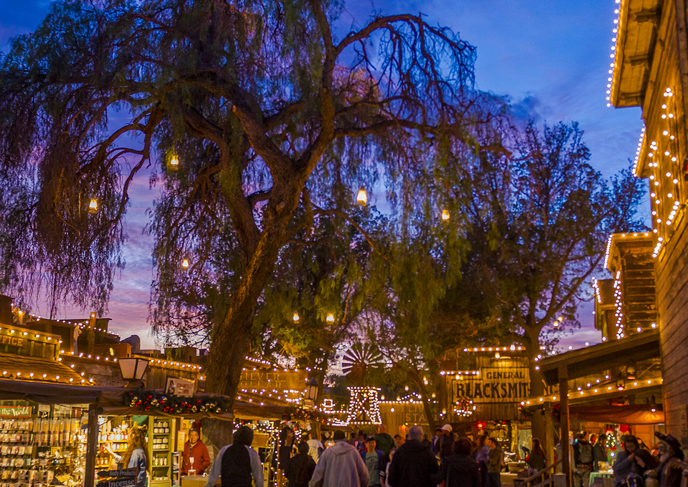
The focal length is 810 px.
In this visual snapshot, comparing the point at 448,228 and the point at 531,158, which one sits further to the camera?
the point at 531,158

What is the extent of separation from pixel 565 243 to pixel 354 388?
15783mm

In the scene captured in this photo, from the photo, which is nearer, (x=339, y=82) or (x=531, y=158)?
(x=339, y=82)

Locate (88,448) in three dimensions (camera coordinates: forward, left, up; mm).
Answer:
(10672, 3232, -2625)

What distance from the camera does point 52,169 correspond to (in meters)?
12.9

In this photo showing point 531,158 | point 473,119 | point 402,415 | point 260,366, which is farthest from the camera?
point 402,415

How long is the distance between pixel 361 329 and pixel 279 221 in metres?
6.07

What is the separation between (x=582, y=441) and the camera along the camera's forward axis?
19786 mm

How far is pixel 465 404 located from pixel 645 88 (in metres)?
12.6

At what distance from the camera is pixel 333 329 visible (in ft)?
105

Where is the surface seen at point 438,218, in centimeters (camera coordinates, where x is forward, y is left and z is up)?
(1407, -167, 43)

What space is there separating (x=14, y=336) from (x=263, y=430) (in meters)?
8.94

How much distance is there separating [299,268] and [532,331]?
12.0 meters

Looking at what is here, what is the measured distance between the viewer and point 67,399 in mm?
11123

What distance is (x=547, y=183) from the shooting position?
28294 mm

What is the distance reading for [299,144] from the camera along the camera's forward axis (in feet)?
49.1

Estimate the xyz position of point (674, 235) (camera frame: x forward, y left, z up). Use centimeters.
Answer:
(1239, -524, 13)

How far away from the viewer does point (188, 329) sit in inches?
1246

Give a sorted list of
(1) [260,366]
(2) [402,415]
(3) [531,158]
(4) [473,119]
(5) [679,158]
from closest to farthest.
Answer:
(5) [679,158]
(4) [473,119]
(3) [531,158]
(1) [260,366]
(2) [402,415]

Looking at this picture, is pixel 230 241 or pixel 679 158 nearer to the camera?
pixel 679 158

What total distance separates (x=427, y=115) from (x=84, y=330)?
18.6m

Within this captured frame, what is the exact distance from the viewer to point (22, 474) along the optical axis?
11.9 meters

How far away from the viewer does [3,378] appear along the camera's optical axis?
12227 mm
